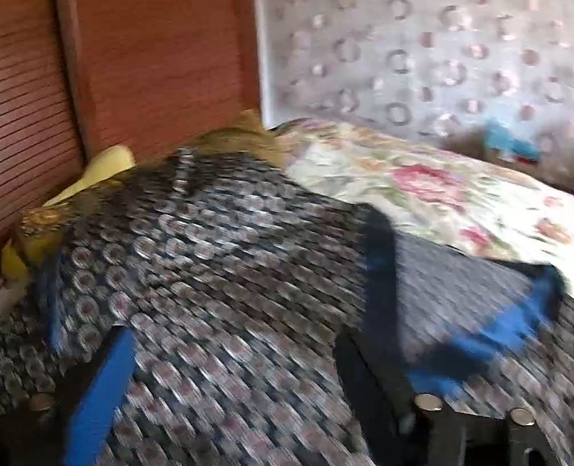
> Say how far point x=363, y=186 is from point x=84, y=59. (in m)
About 0.786 m.
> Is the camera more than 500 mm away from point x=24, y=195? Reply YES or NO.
YES.
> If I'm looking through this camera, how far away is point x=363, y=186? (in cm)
About 97.2 cm.
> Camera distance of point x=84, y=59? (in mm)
About 626 mm.
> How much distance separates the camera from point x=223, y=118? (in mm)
About 1137 mm.
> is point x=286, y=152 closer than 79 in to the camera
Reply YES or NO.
YES.
